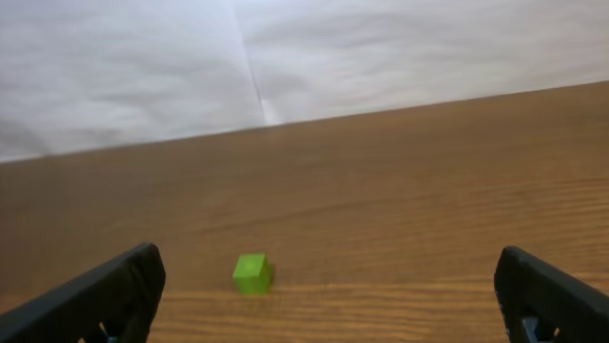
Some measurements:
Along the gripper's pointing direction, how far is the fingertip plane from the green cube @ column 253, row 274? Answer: 5.1 inches.
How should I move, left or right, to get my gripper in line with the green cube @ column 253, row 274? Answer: Left.
